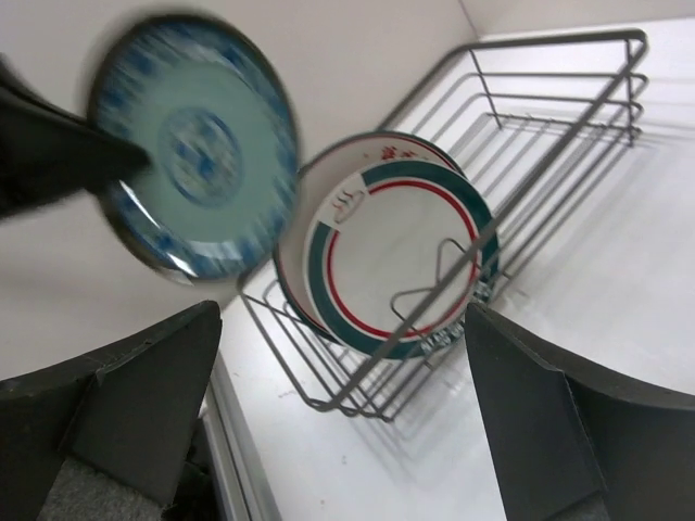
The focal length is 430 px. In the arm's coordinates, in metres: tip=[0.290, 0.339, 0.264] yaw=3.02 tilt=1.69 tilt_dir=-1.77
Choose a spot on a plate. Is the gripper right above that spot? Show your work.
Plate: pixel (392, 228)
Spot straight below the gripper: (560, 512)
Gap right in the picture ≈ -0.039 m
Gap up in the picture ≈ 0.199 m
Picture right, in the arm's axes = (cos(yaw), sin(yaw)) = (cos(3.02), sin(3.02)) = (-0.993, 0.121)
Picture up, in the arm's axes = (-sin(yaw), cos(yaw)) = (-0.121, -0.993)
Move = gap right × picture right + gap up × picture up = -0.039 × (-0.993, 0.121) + 0.199 × (-0.121, -0.993) = (0.015, -0.202) m
New position = tip + move = (0.290, 0.339) + (0.015, -0.202) = (0.305, 0.137) m
Length of the move = √(0.015² + (-0.202)²) = 0.203 m
Lined up (within 0.02 m)? 0.203 ≥ 0.02, so no
